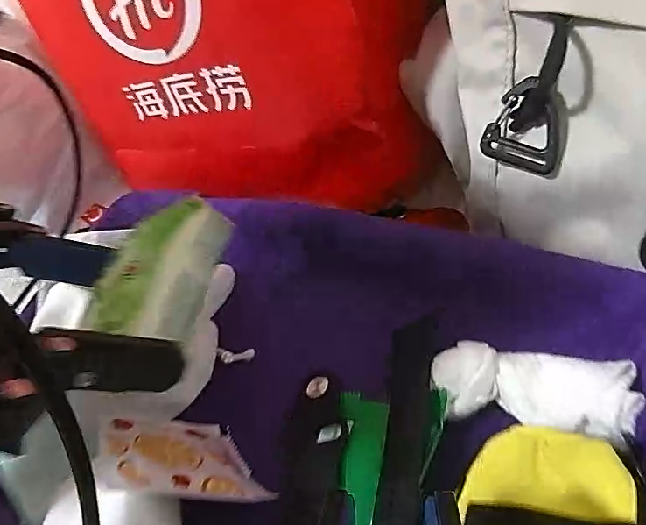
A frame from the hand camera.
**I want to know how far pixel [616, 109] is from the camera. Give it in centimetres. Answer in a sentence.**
It's roughly 17.5 centimeters from the lens.

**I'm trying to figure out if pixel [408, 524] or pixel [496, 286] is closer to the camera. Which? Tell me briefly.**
Pixel [408, 524], by the look of it.

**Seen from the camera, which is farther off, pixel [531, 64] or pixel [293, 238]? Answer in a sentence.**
Pixel [293, 238] sits farther back.

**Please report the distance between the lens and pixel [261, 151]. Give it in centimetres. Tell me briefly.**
Looks like 29.5 centimeters.

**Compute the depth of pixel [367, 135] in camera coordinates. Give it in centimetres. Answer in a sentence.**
It's 26.5 centimeters away.

